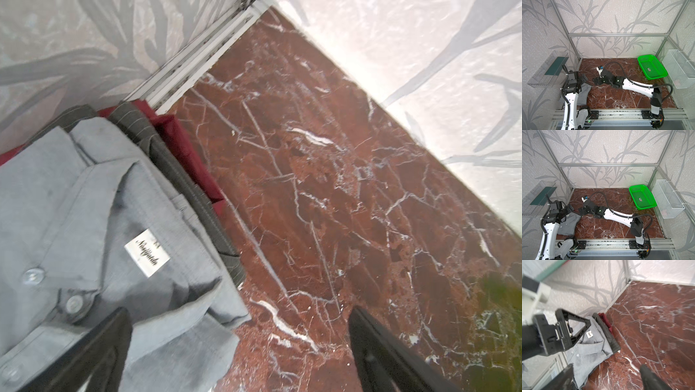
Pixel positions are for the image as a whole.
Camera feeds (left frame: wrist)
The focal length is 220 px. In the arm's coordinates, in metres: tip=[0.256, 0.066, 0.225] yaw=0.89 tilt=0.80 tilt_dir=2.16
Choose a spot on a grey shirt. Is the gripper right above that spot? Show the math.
Grey shirt: pixel (47, 220)
Where the gripper would land: (198, 291)
Gap right in the picture ≈ -0.131 m
Gap up in the picture ≈ 0.057 m
Picture right, in the arm's axes = (cos(yaw), sin(yaw)) = (cos(0.89), sin(0.89)) = (0.629, 0.777)
Picture up, in the arm's axes = (-sin(yaw), cos(yaw)) = (-0.777, 0.629)
Move = gap right * picture right + gap up * picture up = -0.131 * (0.629, 0.777) + 0.057 * (-0.777, 0.629) = (-0.127, -0.066) m
Target = tip + move = (0.256, 0.066) + (-0.127, -0.066) = (0.129, 0.000) m
Length of the move = sqrt((-0.127)^2 + (-0.066)^2) = 0.143 m
Lined up (within 0.02 m)? 0.143 >= 0.02, so no
